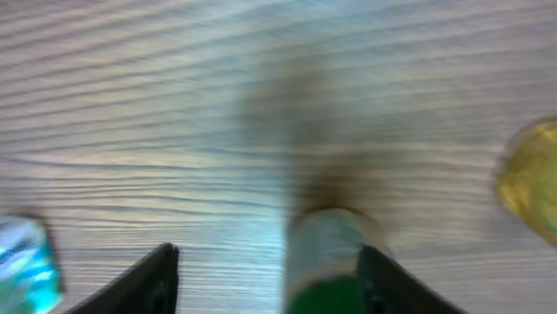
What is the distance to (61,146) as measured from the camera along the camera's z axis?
0.177 m

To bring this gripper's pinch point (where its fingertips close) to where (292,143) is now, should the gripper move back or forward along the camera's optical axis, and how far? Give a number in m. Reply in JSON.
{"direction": "forward", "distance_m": 0.074}

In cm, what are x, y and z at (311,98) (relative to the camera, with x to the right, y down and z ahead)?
(2.0, -3.2, 15.9)

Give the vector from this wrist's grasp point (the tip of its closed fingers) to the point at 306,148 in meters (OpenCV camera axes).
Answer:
(0.019, -0.039, 0.075)

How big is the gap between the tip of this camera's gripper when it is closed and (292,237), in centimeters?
8.8

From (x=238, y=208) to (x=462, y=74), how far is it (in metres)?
0.151

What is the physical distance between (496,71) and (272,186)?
139 mm

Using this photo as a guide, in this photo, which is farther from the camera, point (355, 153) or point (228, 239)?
point (228, 239)

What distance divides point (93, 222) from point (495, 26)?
26.9 centimetres

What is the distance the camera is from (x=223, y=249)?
19.8cm

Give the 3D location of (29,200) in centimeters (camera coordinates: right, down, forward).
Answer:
(-16.9, 3.0, 19.2)

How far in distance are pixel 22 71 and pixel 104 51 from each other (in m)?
0.052

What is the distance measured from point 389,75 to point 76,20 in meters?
0.172

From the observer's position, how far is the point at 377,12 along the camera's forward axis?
143 mm

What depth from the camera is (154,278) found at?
75 mm

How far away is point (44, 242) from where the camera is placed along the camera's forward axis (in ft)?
0.643

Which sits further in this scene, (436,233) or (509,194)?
(436,233)

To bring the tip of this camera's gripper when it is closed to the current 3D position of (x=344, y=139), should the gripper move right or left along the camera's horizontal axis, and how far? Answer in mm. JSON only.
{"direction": "right", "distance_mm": 40}

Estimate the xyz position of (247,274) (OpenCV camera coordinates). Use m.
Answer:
(-0.021, 0.086, 0.204)

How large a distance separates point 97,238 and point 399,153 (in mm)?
212

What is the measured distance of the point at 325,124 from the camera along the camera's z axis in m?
0.164

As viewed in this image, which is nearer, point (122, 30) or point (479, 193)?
point (122, 30)

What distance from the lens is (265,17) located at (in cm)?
14.6

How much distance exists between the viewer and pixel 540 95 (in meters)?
0.152

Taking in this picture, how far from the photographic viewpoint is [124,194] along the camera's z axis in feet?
0.612
